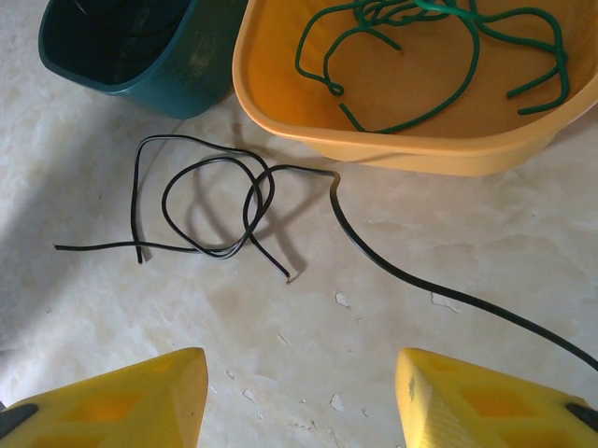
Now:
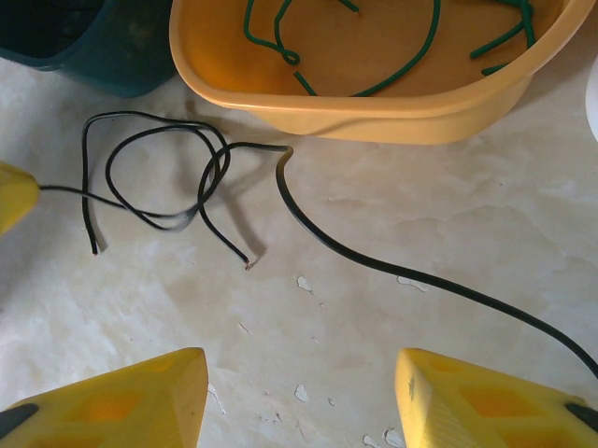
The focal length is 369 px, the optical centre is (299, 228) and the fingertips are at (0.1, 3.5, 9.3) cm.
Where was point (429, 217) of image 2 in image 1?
[464, 243]
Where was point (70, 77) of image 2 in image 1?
[126, 99]
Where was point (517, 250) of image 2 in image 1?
[547, 277]
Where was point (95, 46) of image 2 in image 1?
[160, 75]
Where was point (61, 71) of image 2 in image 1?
[121, 95]
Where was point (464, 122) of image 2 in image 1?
[500, 159]
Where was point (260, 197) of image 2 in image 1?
[302, 217]
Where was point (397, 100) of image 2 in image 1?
[438, 140]
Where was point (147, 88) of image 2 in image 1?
[198, 110]
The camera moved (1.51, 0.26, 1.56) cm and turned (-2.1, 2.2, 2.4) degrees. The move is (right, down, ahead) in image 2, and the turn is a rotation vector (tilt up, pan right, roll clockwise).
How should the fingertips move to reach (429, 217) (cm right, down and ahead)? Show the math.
Same point in image 1: (464, 243)
Lens distortion: small
With the camera's turn undone = (464, 243) rotated by (2.1, -2.2, -2.4) degrees = (447, 223)
Shift in x = 447 - 429 = 18 px
Pixels from centre = 447 - 299 = 148 px
Depth = (focal length × move right - pixels from centre × move ahead) / shift = (369 × 1.51 - 148 × 1.56) / 18 = (557.19 - 230.88) / 18 = 326.31 / 18 = 18.1 cm
Right of the camera = (x - centre x) × depth / focal length = (429 - 299) × 18.1 / 369 = 6.4 cm
Down from the camera = (y - centre y) × depth / focal length = (217 - 228) × 18.1 / 369 = -0.5 cm
Offset = (right, down, depth) - fingertips = (6.4, -0.5, 18.1) - (0.1, 3.5, 9.3) = (6.3, -4.0, 8.8) cm
Is that point where the fingertips would close? no
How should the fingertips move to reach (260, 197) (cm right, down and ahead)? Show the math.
Same point in image 1: (302, 217)
Lens distortion: small
With the camera's turn undone = (302, 217) rotated by (2.1, -2.2, -2.4) degrees = (287, 204)
Shift in x = 287 - 260 = 27 px
Pixels from centre = 287 - 299 = -12 px
Depth = (focal length × move right - pixels from centre × move ahead) / shift = (369 × 1.51 - (-12) × 1.56) / 27 = (557.19 - (-18.72)) / 27 = 575.91 / 27 = 21.3 cm
Right of the camera = (x - centre x) × depth / focal length = (260 - 299) × 21.3 / 369 = -2.3 cm
Down from the camera = (y - centre y) × depth / focal length = (197 - 228) × 21.3 / 369 = -1.8 cm
Offset = (right, down, depth) - fingertips = (-2.3, -1.8, 21.3) - (0.1, 3.5, 9.3) = (-2.4, -5.3, 12.0) cm
Is that point where the fingertips would close? no
